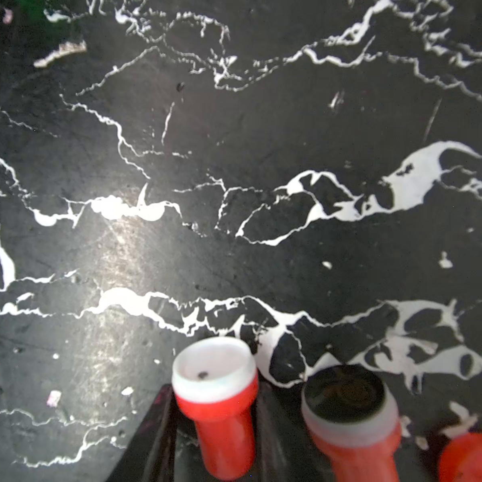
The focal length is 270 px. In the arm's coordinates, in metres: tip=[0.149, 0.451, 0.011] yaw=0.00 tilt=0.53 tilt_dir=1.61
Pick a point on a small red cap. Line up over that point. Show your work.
Small red cap: pixel (476, 459)
Where the gripper would land: (216, 398)
Error right in the image ≈ 0.086 m
Error up in the image ≈ -0.015 m
Image right, in the arm's axes = (cos(yaw), sin(yaw)) = (cos(0.00), sin(0.00)) = (1.000, 0.000)
Image up, in the arm's axes = (-sin(yaw), cos(yaw)) = (0.000, 1.000)
Move = error right · image right + error up · image up = 0.086 · (1.000, 0.000) + (-0.015) · (0.000, 1.000) = (0.086, -0.015) m
New position = tip + move = (0.149, 0.451) + (0.086, -0.015) = (0.235, 0.436) m
Length of the move = √(0.086² + (-0.015)²) = 0.087 m
Lined up before moving (within 0.02 m)? 0.087 ≥ 0.02, so no
